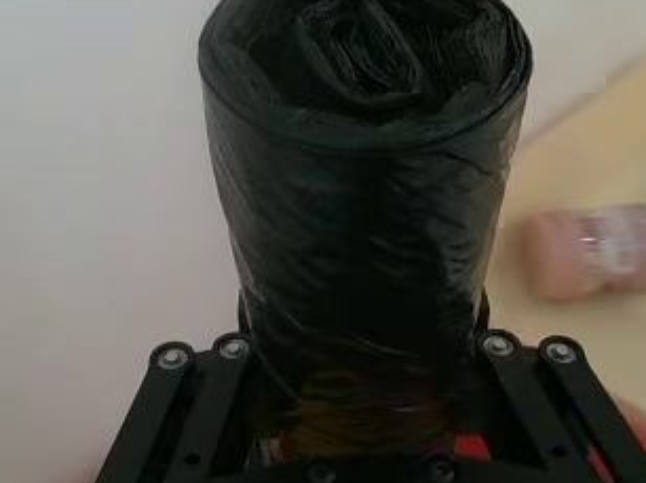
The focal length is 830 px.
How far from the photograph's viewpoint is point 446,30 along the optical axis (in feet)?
0.405

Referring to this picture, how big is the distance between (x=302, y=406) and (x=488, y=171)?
5.8 centimetres

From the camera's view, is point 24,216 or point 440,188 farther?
point 24,216

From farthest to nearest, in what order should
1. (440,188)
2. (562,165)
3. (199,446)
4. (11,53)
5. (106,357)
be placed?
(562,165), (106,357), (11,53), (199,446), (440,188)

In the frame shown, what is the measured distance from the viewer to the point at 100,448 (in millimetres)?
313

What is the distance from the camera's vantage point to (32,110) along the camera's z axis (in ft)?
0.794

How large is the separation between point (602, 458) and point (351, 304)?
4.8cm

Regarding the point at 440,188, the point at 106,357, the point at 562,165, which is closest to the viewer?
the point at 440,188

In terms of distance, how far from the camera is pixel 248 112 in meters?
0.107

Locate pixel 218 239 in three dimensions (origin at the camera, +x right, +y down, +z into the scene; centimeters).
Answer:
(-4.0, -0.1, 32.3)

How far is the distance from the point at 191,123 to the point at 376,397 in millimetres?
173

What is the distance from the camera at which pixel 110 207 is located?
0.277 meters

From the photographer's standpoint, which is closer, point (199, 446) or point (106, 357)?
point (199, 446)

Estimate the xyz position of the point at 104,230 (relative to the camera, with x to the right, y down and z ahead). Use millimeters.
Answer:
(-73, -4, 279)

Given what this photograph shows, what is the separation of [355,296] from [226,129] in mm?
32

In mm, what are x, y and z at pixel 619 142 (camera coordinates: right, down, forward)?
(197, -66, 545)

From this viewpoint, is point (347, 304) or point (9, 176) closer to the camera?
point (347, 304)

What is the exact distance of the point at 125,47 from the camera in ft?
0.852

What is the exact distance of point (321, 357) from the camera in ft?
0.458

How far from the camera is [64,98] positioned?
0.817ft

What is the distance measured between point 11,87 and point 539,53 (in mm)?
312

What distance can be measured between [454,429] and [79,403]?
184 millimetres

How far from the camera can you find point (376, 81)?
11.8 cm
